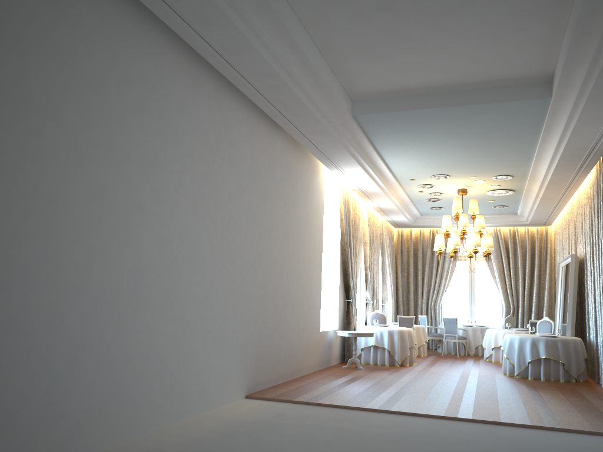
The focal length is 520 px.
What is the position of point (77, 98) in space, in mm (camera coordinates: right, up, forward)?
(-1894, 1077, 4414)

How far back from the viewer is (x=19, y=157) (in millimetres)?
3854

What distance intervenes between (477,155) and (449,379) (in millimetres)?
4354

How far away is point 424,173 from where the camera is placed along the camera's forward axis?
1173 centimetres

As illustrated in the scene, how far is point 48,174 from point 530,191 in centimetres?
1163

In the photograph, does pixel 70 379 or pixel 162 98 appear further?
pixel 162 98

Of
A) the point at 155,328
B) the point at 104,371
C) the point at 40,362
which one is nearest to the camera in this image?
the point at 40,362

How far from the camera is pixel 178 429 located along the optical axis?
5.44m

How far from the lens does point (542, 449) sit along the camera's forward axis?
521cm

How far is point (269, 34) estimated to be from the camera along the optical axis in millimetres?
5737

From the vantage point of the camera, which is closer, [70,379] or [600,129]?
[70,379]

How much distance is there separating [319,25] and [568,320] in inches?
344

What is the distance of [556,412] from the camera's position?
7.00 m

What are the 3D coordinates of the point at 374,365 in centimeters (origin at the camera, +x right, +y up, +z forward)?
(166, -316, 1186)

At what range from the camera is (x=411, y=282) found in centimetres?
1777

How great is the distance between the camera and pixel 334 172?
35.8 feet

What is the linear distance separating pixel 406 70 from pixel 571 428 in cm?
495

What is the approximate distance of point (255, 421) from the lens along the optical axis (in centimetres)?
595

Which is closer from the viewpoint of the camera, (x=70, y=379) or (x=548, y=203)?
(x=70, y=379)

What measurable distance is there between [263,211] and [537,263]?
11.8 m

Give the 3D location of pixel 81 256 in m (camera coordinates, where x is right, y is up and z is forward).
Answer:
(-1.87, -0.26, 4.43)

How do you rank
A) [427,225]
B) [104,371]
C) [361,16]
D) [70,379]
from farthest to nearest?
[427,225], [361,16], [104,371], [70,379]

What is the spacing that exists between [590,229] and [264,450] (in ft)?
28.8
